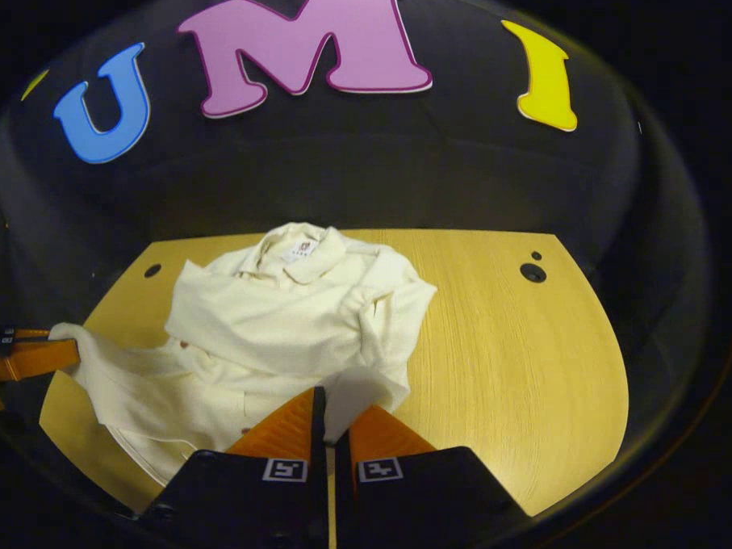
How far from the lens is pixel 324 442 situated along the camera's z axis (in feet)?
0.270

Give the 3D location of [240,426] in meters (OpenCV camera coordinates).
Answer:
(-0.130, 0.193, 0.215)

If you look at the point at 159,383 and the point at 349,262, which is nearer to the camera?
the point at 159,383

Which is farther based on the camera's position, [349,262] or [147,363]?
[349,262]

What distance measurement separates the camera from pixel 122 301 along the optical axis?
1.277 ft

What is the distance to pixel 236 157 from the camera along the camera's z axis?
1.222ft

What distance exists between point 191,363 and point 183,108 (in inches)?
18.33

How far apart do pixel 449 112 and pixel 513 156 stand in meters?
0.156

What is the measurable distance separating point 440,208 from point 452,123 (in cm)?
20.0

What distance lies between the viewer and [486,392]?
0.266 metres

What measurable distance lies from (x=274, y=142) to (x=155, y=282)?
0.426 meters

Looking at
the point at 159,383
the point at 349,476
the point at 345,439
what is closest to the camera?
the point at 349,476

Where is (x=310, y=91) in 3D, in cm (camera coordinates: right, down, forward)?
(-6.6, -30.7, 28.5)

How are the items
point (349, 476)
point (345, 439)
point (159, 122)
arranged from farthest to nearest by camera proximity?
point (159, 122), point (345, 439), point (349, 476)

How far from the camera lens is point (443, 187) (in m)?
0.448

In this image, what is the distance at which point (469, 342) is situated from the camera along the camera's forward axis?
326mm

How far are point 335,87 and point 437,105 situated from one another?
155mm

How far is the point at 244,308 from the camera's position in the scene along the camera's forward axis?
1.152 feet

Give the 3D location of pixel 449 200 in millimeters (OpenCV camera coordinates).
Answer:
(167, -162, 473)

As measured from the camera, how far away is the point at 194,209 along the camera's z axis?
0.469 meters

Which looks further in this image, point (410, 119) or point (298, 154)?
point (298, 154)

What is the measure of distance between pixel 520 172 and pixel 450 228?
0.213 metres

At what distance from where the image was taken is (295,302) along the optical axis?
1.186 feet
